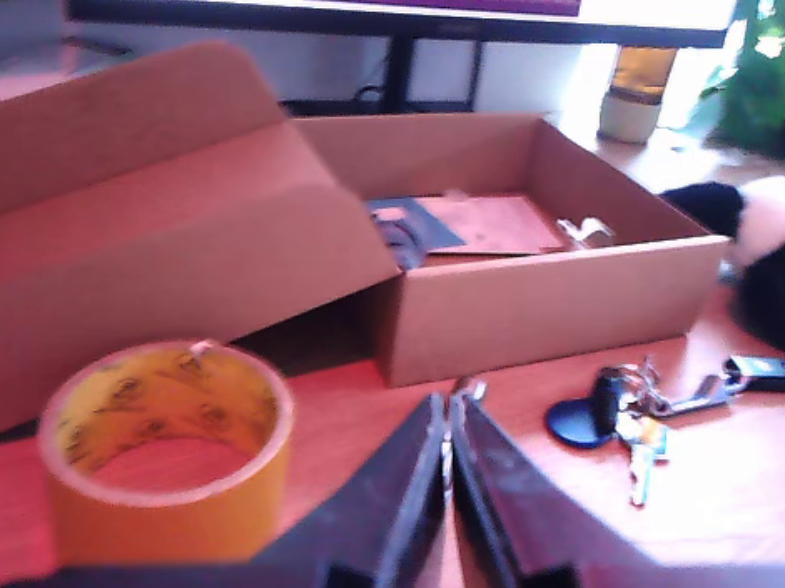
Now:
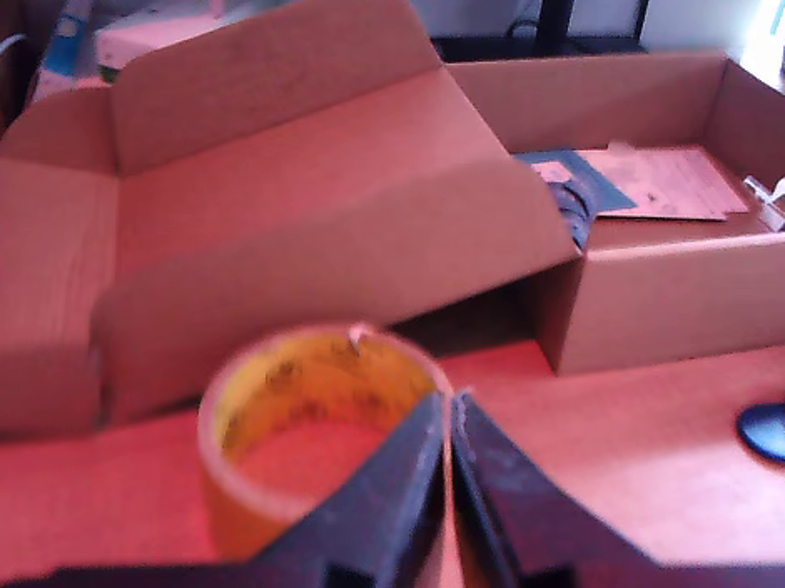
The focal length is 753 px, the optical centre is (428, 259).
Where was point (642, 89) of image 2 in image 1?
[469, 143]
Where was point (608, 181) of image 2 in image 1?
[441, 223]
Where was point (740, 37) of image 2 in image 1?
[559, 104]
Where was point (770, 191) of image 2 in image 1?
[578, 229]
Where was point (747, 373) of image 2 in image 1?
[556, 378]
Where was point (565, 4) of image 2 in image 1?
[404, 72]
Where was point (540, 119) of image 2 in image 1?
[380, 169]
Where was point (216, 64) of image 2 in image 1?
[63, 114]
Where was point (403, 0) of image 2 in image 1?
[246, 59]
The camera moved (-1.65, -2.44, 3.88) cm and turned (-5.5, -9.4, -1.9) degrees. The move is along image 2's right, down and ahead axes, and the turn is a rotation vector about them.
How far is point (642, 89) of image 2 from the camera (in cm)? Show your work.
In image 1: (469, 143)
Lens distortion: small
With the camera's turn undone = (469, 143) rotated by (5.5, 9.4, 1.9) degrees = (603, 67)
Shift in x = 603 - 642 = -39 px
Pixels from centre = 603 - 428 = 175 px
Depth = (focal length × move right - pixels from centre × move ahead) / shift = (753 × (-1.65) - 175 × 3.88) / (-39) = (-1242.45 - 679) / (-39) = -1921.45 / (-39) = 49.3 cm
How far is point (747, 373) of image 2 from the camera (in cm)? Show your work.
In image 1: (556, 378)
Lens distortion: small
With the camera's turn undone = (556, 378) rotated by (5.5, 9.4, 1.9) degrees = (683, 314)
Shift in x = 683 - 747 = -64 px
Pixels from centre = 683 - 428 = 255 px
Depth = (focal length × move right - pixels from centre × move ahead) / shift = (753 × (-1.65) - 255 × 3.88) / (-64) = (-1242.45 - 989.4) / (-64) = -2231.85 / (-64) = 34.9 cm
